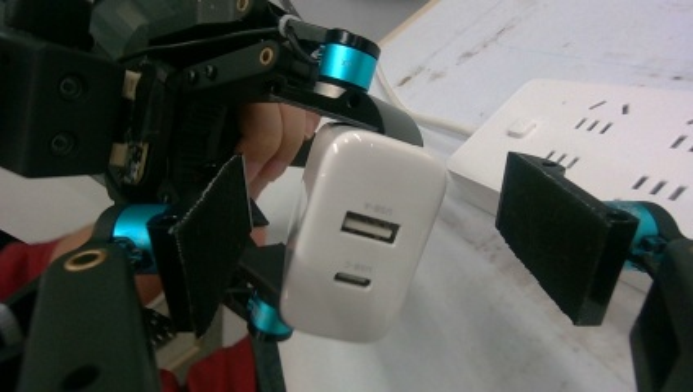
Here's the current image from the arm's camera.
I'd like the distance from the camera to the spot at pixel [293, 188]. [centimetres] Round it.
37 cm
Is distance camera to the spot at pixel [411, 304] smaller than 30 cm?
Yes
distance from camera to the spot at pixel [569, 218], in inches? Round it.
3 in
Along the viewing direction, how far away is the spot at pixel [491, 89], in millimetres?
295 mm
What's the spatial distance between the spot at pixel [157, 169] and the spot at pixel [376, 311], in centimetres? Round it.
10 cm
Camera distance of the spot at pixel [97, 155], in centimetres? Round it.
14 cm
